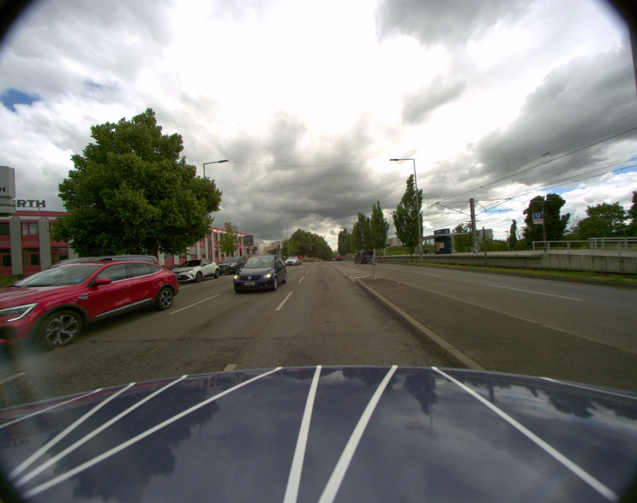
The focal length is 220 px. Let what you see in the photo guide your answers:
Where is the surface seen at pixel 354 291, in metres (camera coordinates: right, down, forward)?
(1.46, 1.56, 9.28)

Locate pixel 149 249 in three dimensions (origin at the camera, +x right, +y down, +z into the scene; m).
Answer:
(-12.54, -0.31, 16.48)

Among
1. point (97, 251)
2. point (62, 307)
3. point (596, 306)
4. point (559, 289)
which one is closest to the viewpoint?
point (62, 307)

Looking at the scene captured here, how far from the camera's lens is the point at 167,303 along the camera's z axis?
6951 mm

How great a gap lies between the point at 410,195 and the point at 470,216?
288 inches

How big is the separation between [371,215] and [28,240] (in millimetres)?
45921

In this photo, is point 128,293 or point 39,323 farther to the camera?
point 128,293

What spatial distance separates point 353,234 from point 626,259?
48050mm

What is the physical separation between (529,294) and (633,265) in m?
10.6

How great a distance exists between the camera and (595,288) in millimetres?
8326

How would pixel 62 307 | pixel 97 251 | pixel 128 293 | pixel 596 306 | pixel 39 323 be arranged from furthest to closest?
1. pixel 97 251
2. pixel 596 306
3. pixel 128 293
4. pixel 62 307
5. pixel 39 323

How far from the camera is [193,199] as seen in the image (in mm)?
14711

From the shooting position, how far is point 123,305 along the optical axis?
5.41 m

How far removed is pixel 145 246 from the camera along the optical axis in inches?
665

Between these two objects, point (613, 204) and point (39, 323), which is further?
point (613, 204)

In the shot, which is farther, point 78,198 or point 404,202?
point 404,202

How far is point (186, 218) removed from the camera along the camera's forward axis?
15.0 meters

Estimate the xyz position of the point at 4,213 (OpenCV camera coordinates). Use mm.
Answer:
(-21474, -2767, 15223)

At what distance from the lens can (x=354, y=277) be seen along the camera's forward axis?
14482mm

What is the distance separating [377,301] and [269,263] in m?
5.90

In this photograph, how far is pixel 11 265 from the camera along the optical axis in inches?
1004

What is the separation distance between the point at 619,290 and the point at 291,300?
11.3m

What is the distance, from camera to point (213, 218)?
2050 cm
